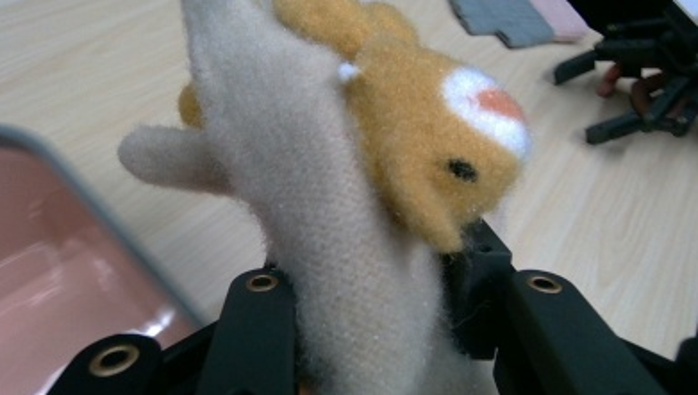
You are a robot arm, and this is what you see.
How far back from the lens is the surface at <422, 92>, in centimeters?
I'd say 7.6 cm.
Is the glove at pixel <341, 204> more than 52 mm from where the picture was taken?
Yes.
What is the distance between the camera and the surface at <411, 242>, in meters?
Maybe 0.080 m.
